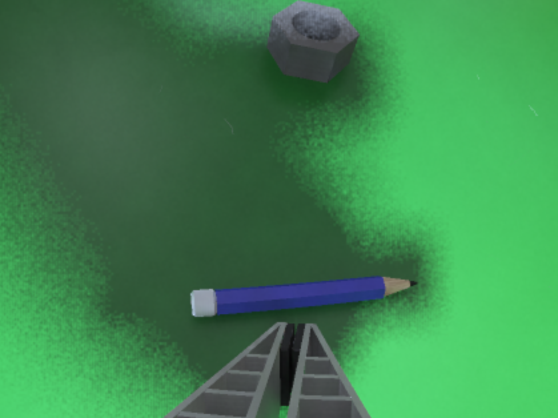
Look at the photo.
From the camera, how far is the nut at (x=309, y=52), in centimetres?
~22.3cm
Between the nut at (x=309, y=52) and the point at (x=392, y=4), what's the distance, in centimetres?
~10.6cm
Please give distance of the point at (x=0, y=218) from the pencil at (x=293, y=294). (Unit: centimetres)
~11.9cm
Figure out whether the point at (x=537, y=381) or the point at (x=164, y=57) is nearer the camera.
the point at (x=537, y=381)
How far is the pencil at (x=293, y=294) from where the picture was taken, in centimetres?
~16.7cm
